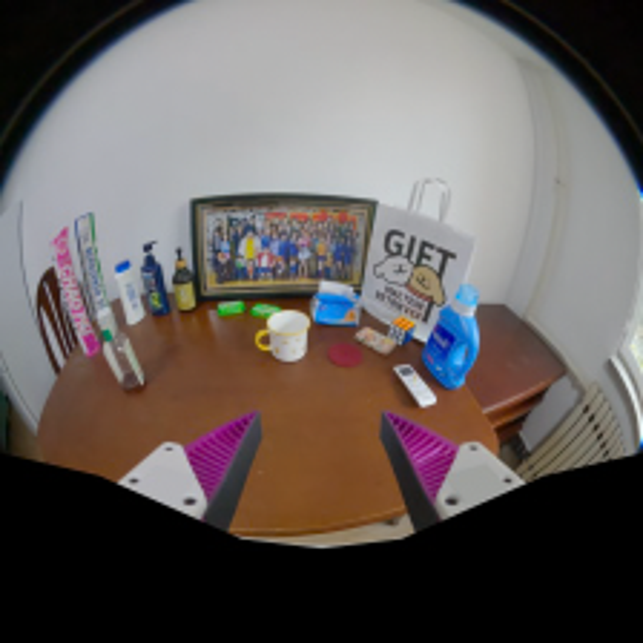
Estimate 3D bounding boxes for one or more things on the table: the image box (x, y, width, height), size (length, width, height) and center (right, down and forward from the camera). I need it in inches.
white remote control: [393, 365, 43, 43], [5.0, 1.9, 0.7], [8.3, 5.8, 21.3] in

